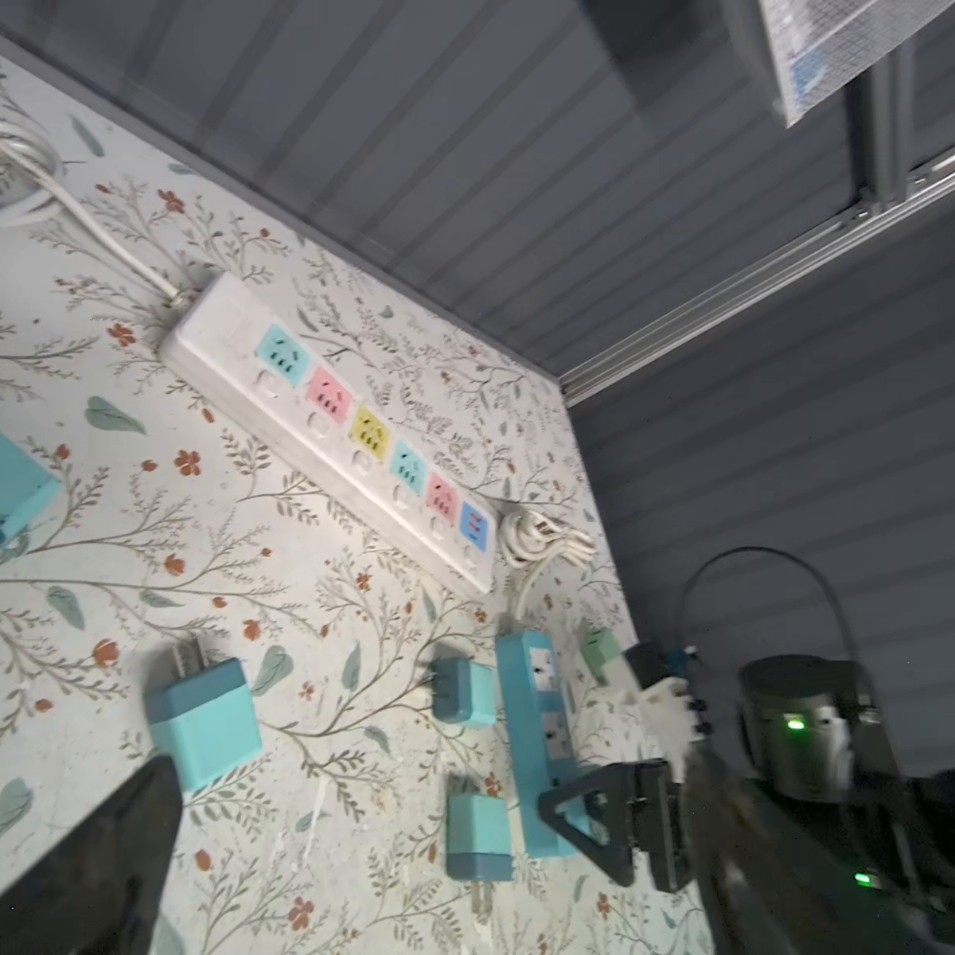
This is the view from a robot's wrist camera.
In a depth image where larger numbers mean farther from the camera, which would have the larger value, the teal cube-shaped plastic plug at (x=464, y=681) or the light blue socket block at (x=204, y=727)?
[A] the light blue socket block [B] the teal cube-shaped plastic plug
B

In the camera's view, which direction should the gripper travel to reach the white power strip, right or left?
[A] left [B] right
A

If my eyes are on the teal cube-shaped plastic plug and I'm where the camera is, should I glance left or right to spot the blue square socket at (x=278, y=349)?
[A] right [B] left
B

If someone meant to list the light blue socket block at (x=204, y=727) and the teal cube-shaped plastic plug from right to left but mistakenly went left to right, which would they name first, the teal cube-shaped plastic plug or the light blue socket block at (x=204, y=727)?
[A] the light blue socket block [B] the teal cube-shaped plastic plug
A

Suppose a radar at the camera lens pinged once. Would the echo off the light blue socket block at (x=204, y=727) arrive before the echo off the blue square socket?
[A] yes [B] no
A

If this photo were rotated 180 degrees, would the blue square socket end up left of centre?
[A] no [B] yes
A

